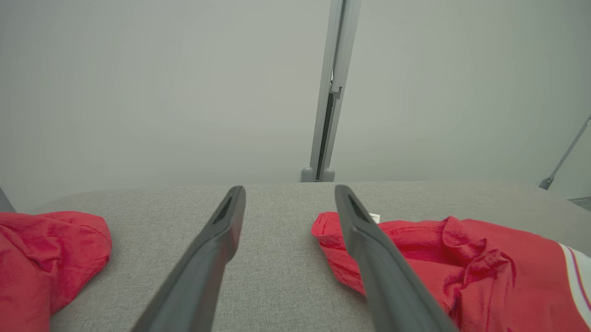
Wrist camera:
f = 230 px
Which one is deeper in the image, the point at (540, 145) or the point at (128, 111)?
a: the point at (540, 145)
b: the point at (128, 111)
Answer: a
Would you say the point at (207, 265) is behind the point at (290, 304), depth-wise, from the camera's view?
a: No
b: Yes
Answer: a
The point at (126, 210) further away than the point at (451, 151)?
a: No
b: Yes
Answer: a
